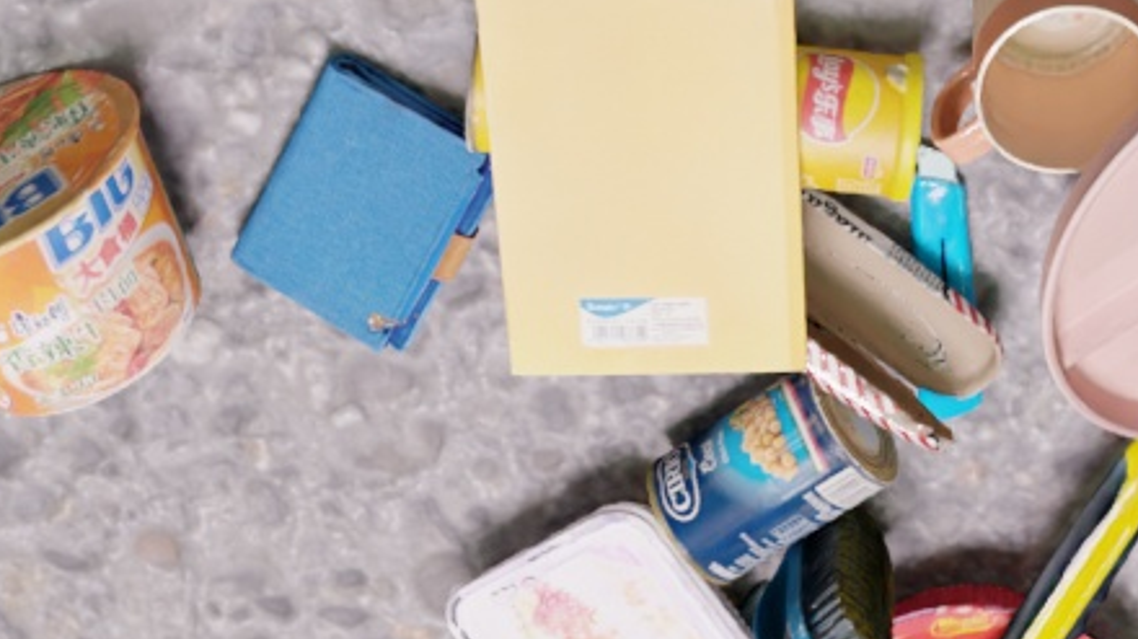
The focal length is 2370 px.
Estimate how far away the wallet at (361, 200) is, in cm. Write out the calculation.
Opposite edges: (429, 96), (310, 311)
Physical size parallel to the image plane ≈ 12.3 cm
Apparent size = √((429 − 310)² + (311 − 96)²) = 246 px
Depth = focal length × physical size ÷ apparent size = 2370 × 12.3 ÷ 246 = 118.5 cm
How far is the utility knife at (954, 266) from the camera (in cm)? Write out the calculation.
Opposite edges: (933, 147), (954, 418)
Physical size parallel to the image plane ≈ 13.7 cm
Apparent size = √((954 − 933)² + (418 − 147)²) = 272 px
Depth = focal length × physical size ÷ apparent size = 2370 × 13.7 ÷ 272 = 119.4 cm
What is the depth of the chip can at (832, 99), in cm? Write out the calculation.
Opposite edges: (468, 93), (922, 128)
Physical size parallel to the image plane ≈ 21.7 cm
Apparent size = √((922 − 468)² + (128 − 93)²) = 455 px
Depth = focal length × physical size ÷ apparent size = 2370 × 21.7 ÷ 455 = 113.0 cm
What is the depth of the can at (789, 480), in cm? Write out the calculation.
Opposite edges: (694, 565), (884, 431)
Physical size parallel to the image plane ≈ 12.0 cm
Apparent size = √((884 − 694)² + (565 − 431)²) = 232 px
Depth = focal length × physical size ÷ apparent size = 2370 × 12.0 ÷ 232 = 122.6 cm
